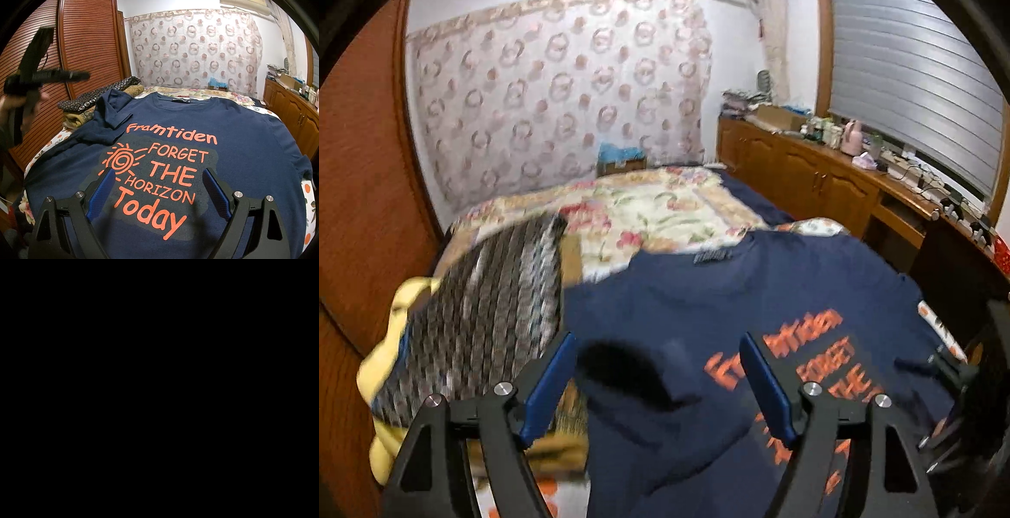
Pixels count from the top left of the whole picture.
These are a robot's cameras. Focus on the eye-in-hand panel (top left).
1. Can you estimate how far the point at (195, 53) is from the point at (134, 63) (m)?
1.10m.
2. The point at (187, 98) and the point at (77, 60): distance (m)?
1.08m.
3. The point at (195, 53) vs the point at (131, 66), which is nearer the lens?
The point at (195, 53).
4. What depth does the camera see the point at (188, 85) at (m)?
1.92m.
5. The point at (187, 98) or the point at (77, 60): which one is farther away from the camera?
The point at (187, 98).
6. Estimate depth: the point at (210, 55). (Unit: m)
1.48m.
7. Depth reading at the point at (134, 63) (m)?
1.98m.
